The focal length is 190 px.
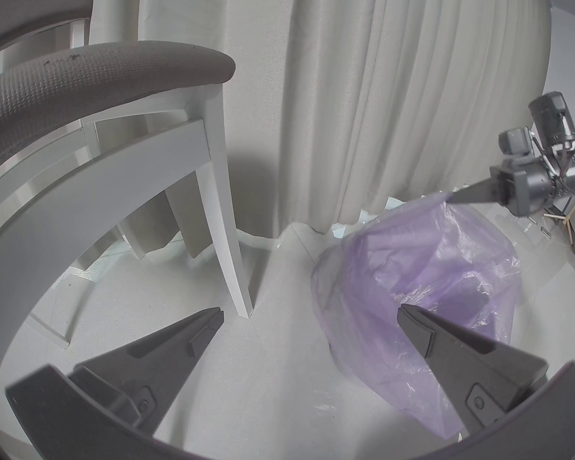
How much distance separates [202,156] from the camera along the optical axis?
153 millimetres

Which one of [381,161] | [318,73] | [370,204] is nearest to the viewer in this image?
[318,73]

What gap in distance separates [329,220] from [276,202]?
192 millimetres

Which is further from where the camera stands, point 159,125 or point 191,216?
point 191,216

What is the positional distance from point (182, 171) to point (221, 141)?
0.194ft

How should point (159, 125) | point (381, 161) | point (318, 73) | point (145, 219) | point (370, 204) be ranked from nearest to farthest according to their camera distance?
1. point (159, 125)
2. point (318, 73)
3. point (145, 219)
4. point (381, 161)
5. point (370, 204)

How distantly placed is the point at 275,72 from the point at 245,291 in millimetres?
413

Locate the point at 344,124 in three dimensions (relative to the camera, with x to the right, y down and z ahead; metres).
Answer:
(0.126, -0.238, 0.378)

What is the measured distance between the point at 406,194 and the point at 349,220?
341 mm

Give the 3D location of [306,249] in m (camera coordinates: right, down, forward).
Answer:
(0.058, 0.060, 0.578)

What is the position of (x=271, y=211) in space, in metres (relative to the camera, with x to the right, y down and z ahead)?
(-0.041, -0.048, 0.497)

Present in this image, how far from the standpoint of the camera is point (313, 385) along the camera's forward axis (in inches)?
12.26

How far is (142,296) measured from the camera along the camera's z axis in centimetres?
41.9

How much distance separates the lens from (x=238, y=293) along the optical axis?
0.336m

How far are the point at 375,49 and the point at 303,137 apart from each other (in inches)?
10.60

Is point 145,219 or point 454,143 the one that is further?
point 454,143

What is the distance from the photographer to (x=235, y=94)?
0.335 m

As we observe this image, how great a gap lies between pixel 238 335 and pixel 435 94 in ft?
2.983

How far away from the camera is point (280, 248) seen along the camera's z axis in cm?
57.7

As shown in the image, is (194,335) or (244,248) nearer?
(194,335)

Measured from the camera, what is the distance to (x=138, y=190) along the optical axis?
0.315 ft

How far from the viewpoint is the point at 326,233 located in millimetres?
634

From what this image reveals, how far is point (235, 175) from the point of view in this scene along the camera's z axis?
18.10 inches
